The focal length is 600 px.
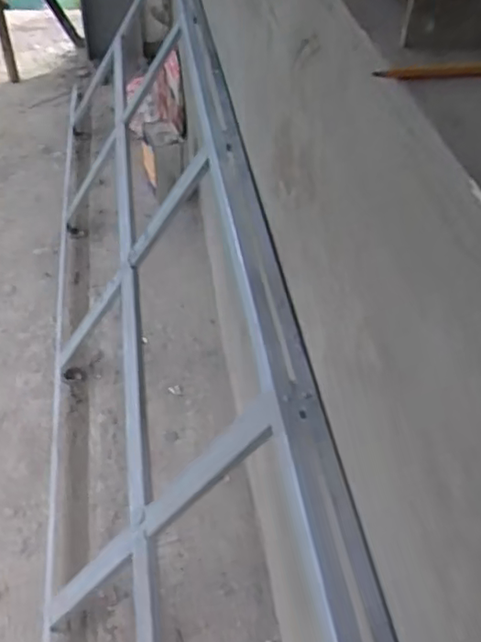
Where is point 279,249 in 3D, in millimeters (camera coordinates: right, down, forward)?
(55, -100, 834)

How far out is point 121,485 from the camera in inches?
51.78

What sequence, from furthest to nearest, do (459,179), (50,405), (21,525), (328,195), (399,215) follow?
(50,405) → (21,525) → (328,195) → (399,215) → (459,179)

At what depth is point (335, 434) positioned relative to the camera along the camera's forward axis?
0.682 m

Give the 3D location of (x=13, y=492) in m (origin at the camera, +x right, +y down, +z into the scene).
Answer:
(-0.510, 0.384, 1.337)

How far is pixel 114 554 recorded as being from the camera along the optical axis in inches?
37.98

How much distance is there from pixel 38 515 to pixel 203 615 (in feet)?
1.381

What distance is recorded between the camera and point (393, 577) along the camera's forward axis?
22.55 inches

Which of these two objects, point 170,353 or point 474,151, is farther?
point 170,353

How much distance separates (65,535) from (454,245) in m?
1.148

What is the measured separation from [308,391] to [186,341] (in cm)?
89.4

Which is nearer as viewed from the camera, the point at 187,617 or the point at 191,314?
the point at 187,617

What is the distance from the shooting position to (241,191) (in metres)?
1.057

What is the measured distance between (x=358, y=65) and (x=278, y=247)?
0.339m

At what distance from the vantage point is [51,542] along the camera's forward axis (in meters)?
1.290

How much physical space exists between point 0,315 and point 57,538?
64.9 cm

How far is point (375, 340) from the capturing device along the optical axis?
56.4 centimetres

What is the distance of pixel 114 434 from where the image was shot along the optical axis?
4.643 feet

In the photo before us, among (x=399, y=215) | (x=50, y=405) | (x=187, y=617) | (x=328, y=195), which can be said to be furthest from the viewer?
(x=50, y=405)

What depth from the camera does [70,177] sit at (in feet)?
6.215

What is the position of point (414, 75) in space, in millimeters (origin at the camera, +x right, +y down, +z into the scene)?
(133, -188, 456)

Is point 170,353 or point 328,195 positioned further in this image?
point 170,353

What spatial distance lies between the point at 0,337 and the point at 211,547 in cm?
81.4
